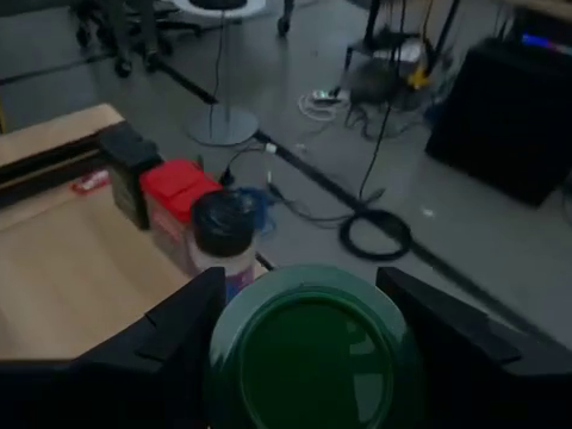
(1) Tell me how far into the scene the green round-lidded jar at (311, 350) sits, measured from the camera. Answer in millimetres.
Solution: about 77 mm
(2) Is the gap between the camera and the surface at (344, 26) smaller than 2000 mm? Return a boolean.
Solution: false
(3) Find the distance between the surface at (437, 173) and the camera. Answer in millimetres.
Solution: about 2030 mm
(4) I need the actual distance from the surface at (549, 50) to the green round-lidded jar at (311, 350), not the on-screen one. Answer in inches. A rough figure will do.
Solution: about 90 in
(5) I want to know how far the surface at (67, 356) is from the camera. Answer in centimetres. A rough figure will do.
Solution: about 29 cm
